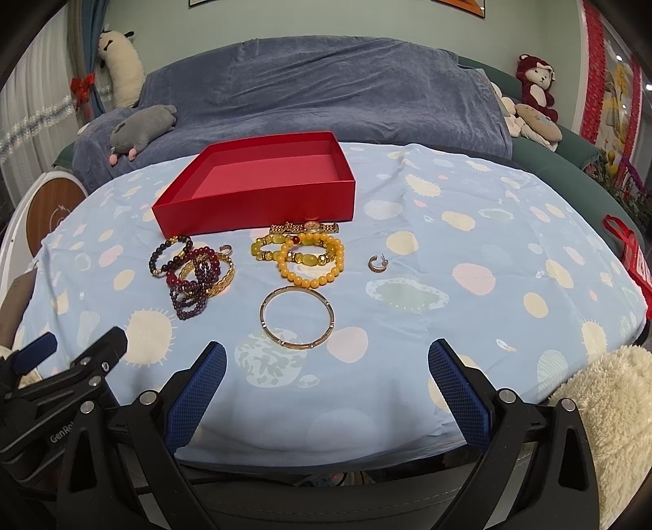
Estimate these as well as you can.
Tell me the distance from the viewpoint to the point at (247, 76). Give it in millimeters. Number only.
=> 1032
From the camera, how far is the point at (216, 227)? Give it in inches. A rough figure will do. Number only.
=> 11
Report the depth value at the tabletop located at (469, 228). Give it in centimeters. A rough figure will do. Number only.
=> 28
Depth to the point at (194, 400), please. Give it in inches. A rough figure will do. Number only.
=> 3
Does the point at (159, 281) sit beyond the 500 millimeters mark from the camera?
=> no
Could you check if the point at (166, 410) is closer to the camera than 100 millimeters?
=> yes
